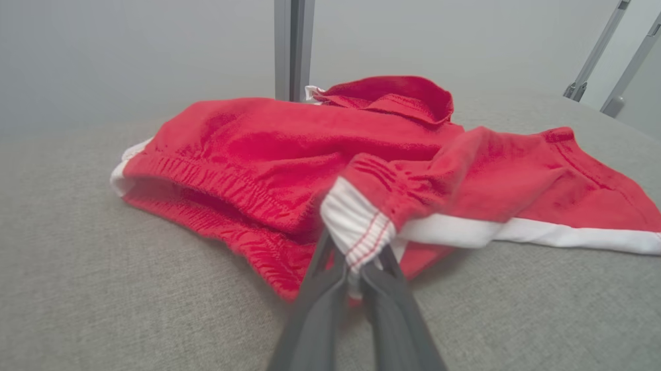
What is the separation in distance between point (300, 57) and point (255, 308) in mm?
550

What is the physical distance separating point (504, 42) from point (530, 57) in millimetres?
137

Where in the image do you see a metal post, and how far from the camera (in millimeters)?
(292,24), 573 millimeters

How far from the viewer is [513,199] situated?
18.3 cm

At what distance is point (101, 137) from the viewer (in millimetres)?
258

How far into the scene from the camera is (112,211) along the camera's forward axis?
184 mm

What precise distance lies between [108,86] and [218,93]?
0.498ft

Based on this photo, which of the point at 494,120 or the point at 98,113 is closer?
the point at 494,120

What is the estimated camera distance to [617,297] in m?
0.162

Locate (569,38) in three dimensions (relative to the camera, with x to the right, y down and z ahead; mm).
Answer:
(677, -422, 876)

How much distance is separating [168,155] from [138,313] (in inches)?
3.29

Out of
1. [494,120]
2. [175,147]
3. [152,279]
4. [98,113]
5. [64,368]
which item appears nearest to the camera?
[64,368]

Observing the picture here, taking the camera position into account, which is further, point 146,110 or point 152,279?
point 146,110

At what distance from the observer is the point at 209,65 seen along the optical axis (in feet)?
1.775

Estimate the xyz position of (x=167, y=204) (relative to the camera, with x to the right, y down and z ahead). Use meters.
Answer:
(-0.088, 0.010, 0.185)

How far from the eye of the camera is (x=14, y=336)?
0.411ft

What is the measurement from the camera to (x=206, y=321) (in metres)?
0.136

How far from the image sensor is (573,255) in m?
0.183
